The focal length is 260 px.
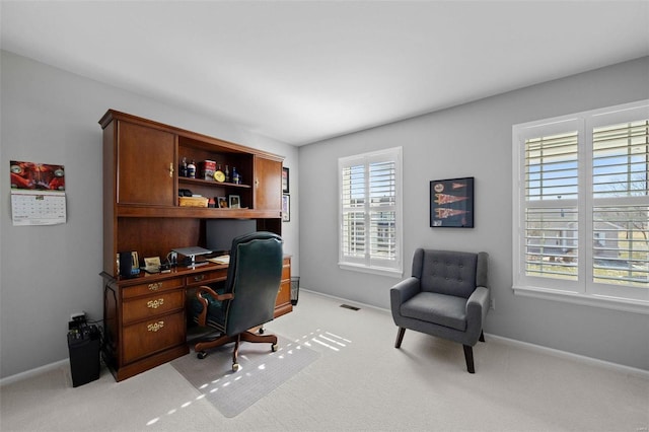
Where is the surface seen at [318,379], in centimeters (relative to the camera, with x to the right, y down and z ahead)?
(-5, 138, 218)

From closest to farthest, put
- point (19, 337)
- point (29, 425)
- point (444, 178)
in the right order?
point (29, 425) < point (19, 337) < point (444, 178)

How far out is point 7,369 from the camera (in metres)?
2.10

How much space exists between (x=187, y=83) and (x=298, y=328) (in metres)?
2.99

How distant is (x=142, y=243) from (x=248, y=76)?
2.09m

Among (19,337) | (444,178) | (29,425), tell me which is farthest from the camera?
(444,178)

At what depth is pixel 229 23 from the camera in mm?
1809

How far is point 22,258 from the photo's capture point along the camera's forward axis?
7.16 ft

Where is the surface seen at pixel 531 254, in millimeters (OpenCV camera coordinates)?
(2158, 396, 2682)

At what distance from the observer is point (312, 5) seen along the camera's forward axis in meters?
1.65

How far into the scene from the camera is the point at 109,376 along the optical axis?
2209mm

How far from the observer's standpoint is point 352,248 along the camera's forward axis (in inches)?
164

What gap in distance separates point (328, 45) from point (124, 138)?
6.47 feet

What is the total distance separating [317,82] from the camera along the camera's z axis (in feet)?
8.52

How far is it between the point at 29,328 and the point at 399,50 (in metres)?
3.88

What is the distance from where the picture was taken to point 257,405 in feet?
6.21

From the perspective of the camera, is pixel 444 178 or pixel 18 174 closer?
pixel 18 174

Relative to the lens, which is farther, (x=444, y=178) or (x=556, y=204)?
(x=444, y=178)

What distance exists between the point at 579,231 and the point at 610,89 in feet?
4.29

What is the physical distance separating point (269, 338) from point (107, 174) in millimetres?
2213

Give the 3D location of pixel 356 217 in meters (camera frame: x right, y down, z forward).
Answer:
(0.51, 0.02, 4.12)

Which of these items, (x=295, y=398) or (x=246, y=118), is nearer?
(x=295, y=398)

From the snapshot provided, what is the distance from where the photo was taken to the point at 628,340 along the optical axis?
2.25m
